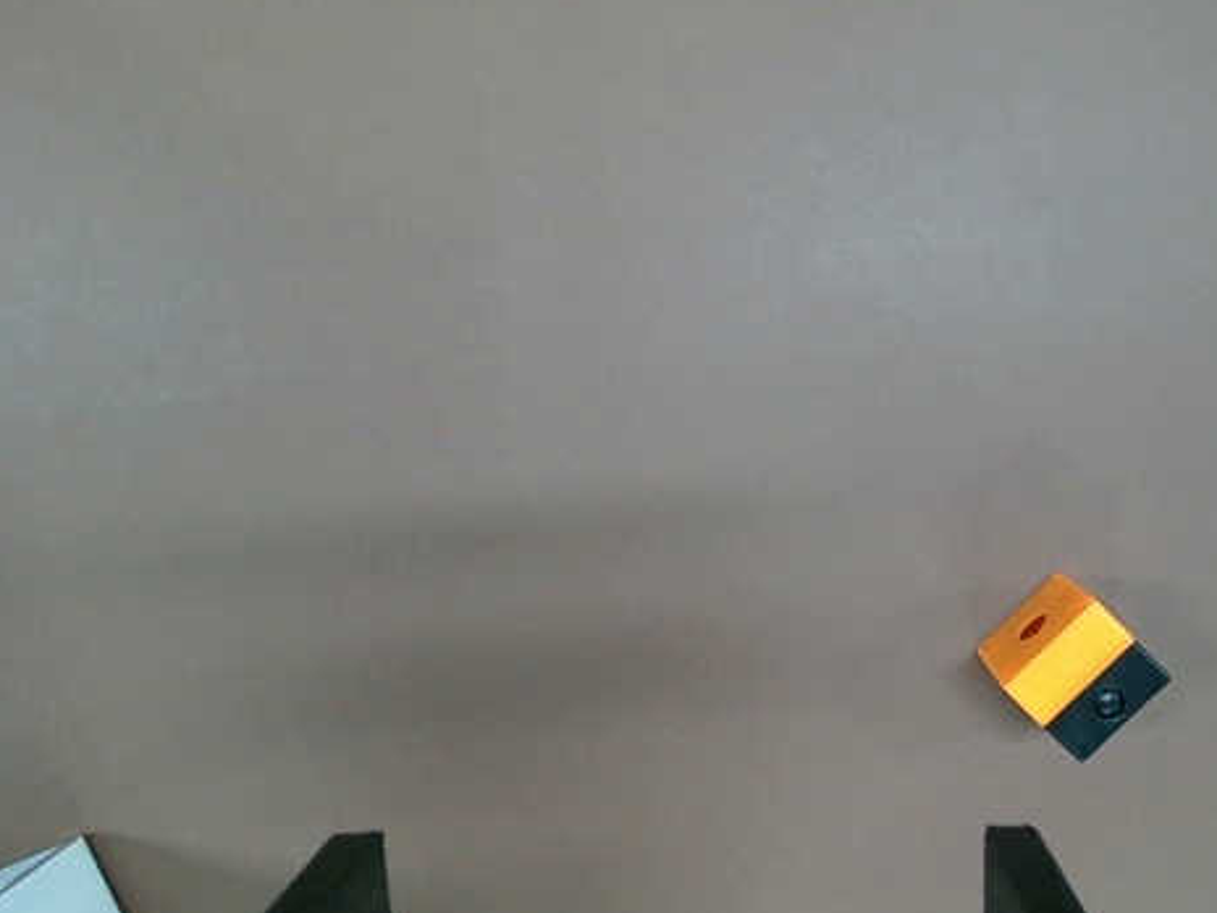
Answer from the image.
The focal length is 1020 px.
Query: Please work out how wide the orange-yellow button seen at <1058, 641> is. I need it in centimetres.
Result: 7.1
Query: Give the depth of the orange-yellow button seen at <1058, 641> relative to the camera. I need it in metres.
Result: 0.559
